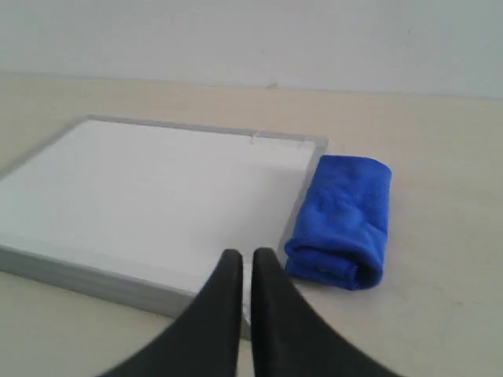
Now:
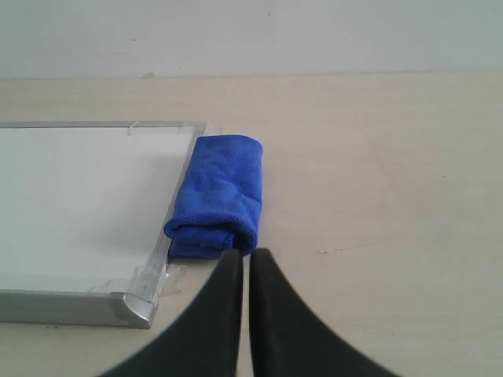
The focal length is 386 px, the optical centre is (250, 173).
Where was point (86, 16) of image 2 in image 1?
[224, 26]
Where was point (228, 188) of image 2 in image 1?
[353, 213]
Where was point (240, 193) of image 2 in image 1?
[365, 221]
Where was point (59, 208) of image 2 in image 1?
[185, 207]
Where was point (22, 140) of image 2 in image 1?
[157, 138]
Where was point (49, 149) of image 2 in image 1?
[179, 149]
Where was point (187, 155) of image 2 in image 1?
[307, 171]
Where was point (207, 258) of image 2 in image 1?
[325, 283]
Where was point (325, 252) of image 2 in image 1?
[460, 304]
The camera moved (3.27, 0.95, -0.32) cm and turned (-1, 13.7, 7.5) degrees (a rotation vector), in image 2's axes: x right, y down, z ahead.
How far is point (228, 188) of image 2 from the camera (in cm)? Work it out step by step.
In image 1: (353, 213)
Lens distortion: small
Without the rotation = (353, 213) rotated by (1, -13.7, -7.5) degrees = (262, 198)
Disparity in x = 262 - 228 = 34 px
Pixels from centre = 262 - 250 = 12 px
Depth = (focal length * move right - pixels from centre * move ahead) / disparity = (386 * 3.27 - 12 * (-0.32)) / 34 = (1262.22 - (-3.84)) / 34 = 1266.06 / 34 = 37.2 cm
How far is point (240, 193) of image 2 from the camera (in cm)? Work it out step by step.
In image 1: (365, 221)
Lens distortion: small
Without the rotation = (365, 221) rotated by (1, -13.7, -7.5) degrees = (274, 203)
Disparity in x = 274 - 240 = 34 px
Pixels from centre = 274 - 250 = 24 px
Depth = (focal length * move right - pixels from centre * move ahead) / disparity = (386 * 3.27 - 24 * (-0.32)) / 34 = (1262.22 - (-7.68)) / 34 = 1269.9 / 34 = 37.4 cm
